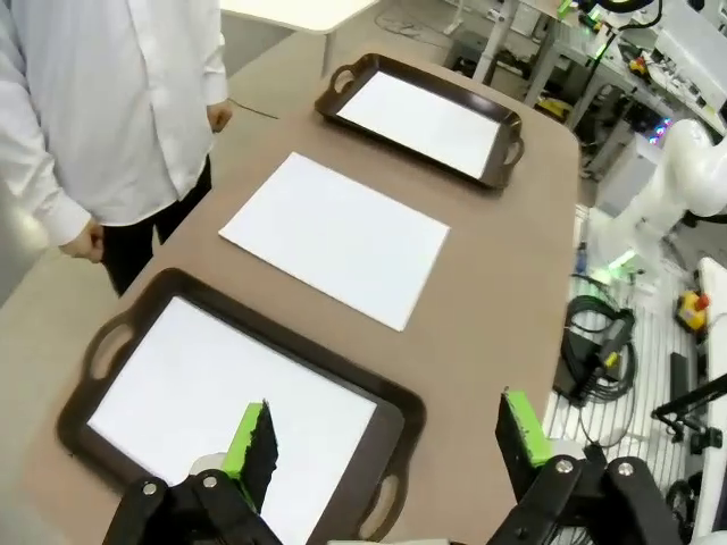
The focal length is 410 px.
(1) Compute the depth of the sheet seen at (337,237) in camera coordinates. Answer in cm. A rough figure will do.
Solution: 61
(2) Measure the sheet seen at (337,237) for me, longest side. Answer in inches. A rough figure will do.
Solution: 12
